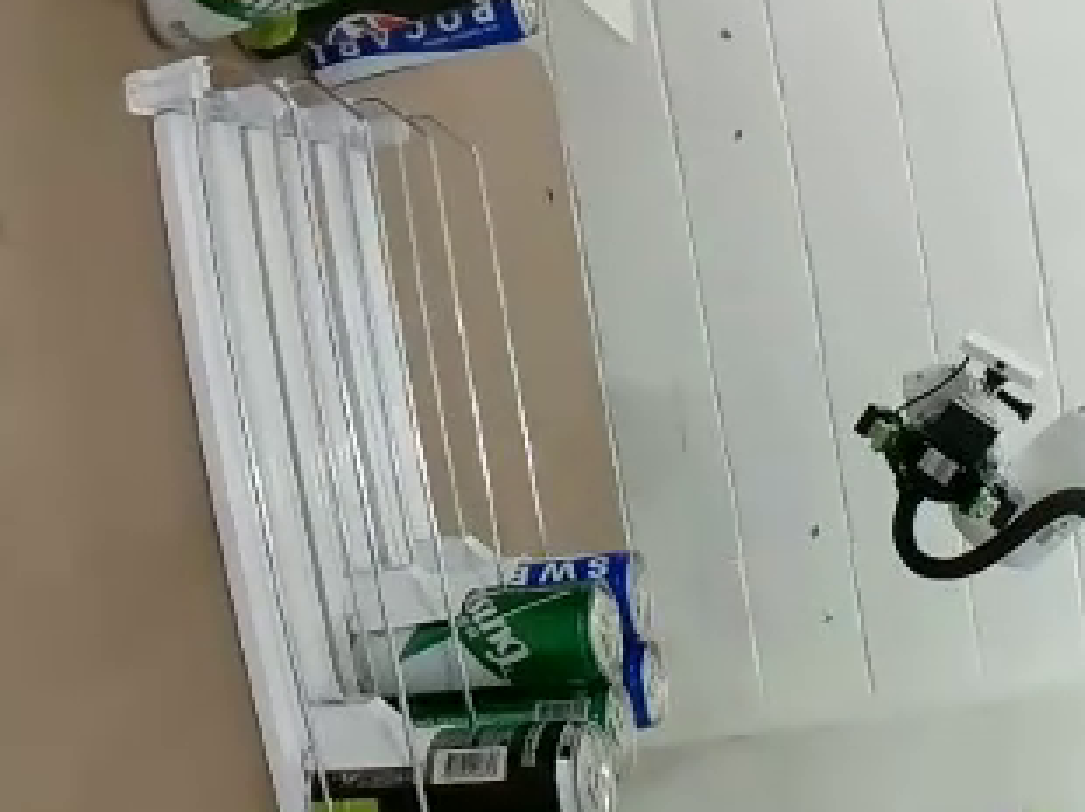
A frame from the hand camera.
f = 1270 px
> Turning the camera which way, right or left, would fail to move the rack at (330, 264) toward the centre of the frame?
right
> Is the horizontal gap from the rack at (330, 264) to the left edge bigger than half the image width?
no
